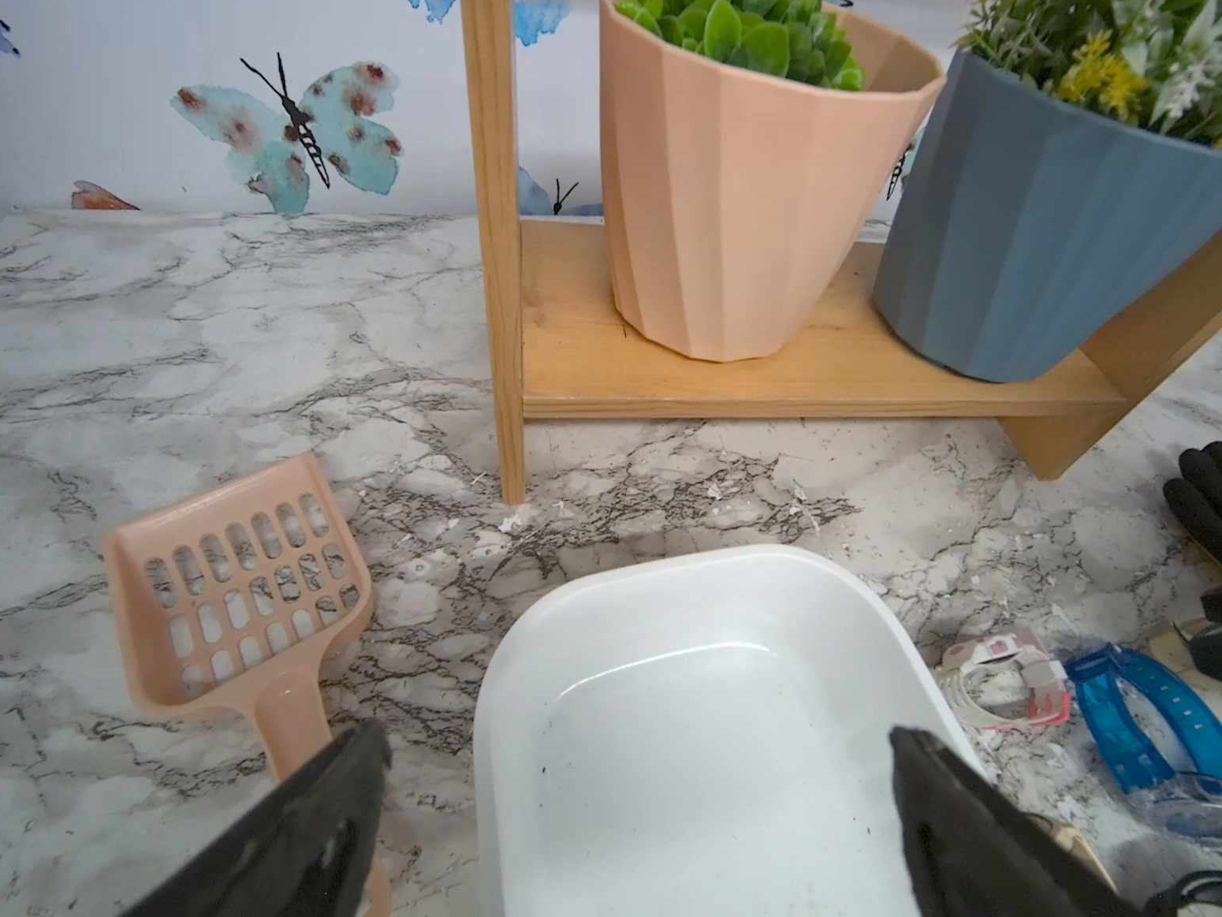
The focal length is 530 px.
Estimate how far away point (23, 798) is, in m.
0.19
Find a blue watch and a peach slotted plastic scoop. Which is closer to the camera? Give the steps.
Blue watch: pixel (1201, 807), depth ≈ 21.2 cm
Peach slotted plastic scoop: pixel (240, 579), depth ≈ 24.8 cm
Comparison: 21.2 < 24.8
Answer: blue watch
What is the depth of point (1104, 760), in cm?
24.1
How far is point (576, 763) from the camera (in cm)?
21.8
